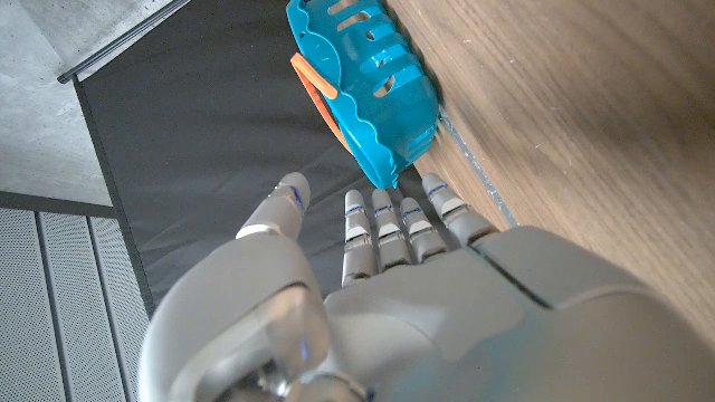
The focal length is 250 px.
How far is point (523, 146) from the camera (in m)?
0.18
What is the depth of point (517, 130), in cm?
17.2
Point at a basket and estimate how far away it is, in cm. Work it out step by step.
Location: (369, 95)
Opposite edges: (325, 105), (411, 49)
Apparent span = sqrt((411 - 325)**2 + (105 - 49)**2) = 103 px
Physical span ~ 10.4 cm
Depth = focal length * physical span / apparent span = 250 * 10.4 / 103 = 25.2 cm
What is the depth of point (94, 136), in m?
0.80
